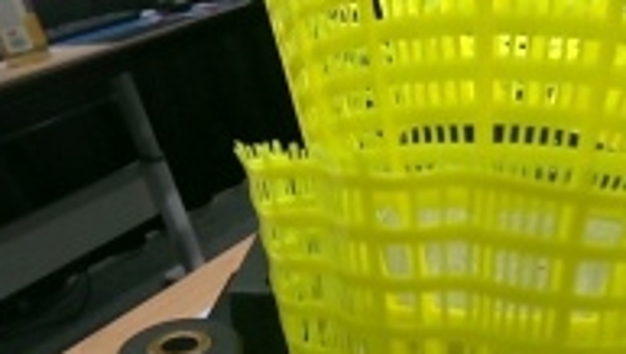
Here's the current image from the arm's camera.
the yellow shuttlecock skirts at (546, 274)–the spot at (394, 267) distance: 1.3 cm.
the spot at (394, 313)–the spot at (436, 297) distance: 0.4 cm.
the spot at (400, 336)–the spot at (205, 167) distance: 223.6 cm.
